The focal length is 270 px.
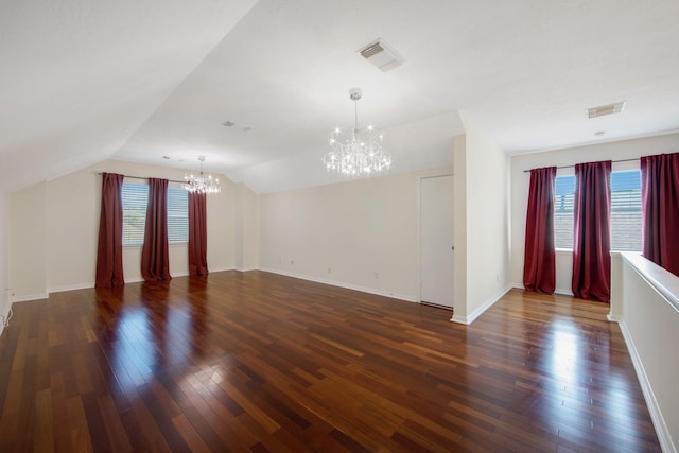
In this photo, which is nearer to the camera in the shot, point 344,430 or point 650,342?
point 344,430

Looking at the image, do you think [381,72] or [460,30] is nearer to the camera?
[460,30]

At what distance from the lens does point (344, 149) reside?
3.38 meters

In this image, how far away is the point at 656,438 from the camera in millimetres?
1706

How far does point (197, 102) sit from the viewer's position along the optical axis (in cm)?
311

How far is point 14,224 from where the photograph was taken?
4742mm

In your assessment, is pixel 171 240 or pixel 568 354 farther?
pixel 171 240

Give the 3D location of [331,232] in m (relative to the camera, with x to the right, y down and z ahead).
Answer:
(-0.18, 0.14, 6.19)

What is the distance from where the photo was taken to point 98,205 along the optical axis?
19.5ft

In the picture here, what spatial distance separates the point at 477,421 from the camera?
186cm

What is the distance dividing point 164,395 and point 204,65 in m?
2.72

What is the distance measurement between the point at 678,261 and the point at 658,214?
731 millimetres

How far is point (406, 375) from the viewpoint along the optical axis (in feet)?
8.05

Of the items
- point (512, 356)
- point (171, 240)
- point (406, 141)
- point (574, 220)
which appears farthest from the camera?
point (171, 240)

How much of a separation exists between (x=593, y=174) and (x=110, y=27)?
21.5 feet

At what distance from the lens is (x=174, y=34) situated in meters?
1.64

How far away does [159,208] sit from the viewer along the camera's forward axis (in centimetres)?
663

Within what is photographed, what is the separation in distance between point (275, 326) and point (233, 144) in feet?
10.6

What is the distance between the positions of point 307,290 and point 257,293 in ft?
3.21

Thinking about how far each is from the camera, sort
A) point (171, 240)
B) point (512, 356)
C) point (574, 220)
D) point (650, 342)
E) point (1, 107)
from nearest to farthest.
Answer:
point (1, 107)
point (650, 342)
point (512, 356)
point (574, 220)
point (171, 240)

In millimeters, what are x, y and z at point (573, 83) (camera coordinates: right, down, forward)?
(2302, -1410, 2697)

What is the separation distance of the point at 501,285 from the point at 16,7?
242 inches

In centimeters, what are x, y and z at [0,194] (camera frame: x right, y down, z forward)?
(-479, -45, 387)
